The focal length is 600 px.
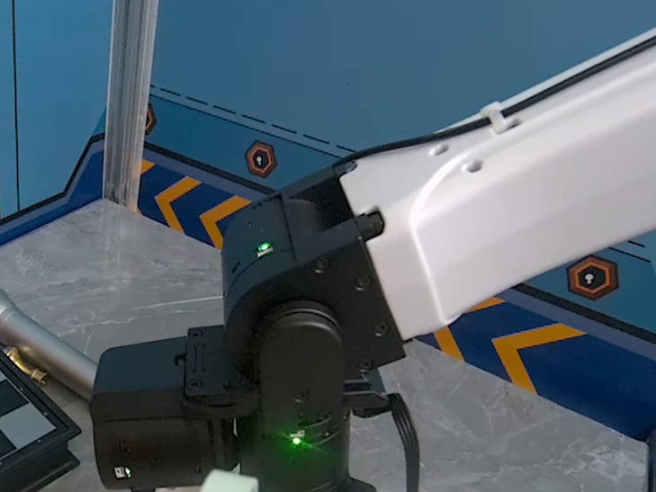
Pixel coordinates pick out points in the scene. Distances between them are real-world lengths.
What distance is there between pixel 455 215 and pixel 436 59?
53.2 centimetres

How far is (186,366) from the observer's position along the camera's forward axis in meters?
0.28

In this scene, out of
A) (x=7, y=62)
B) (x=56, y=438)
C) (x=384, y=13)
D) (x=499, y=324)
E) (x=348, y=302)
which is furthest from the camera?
(x=499, y=324)

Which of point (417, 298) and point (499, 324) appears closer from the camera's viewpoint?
point (417, 298)

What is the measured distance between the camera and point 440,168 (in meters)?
0.25

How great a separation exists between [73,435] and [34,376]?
104 mm

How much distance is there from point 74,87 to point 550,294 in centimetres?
61.9

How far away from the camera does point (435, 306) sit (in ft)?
0.83

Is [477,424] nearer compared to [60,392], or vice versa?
[60,392]

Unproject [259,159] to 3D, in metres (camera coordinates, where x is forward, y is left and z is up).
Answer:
(0.848, 0.098, 0.107)

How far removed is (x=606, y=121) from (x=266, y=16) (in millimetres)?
613

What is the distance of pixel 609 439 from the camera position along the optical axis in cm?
70.4

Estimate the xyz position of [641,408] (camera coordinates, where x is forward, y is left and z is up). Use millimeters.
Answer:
(776, -320, -173)

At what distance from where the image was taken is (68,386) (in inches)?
20.27

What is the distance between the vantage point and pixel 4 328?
20.37 inches

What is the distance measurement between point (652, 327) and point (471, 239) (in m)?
0.57

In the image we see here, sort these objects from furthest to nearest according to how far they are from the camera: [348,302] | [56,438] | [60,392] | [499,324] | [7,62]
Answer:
[499,324] > [7,62] > [60,392] > [56,438] > [348,302]

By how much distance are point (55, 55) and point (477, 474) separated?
64.1 centimetres

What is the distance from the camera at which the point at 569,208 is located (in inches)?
9.82

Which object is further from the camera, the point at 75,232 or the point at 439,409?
the point at 75,232

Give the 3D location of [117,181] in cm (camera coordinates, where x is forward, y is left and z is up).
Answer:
(90.3, 32.2, 9.7)

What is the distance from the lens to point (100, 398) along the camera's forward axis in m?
0.27

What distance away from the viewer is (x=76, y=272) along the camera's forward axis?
0.69 m
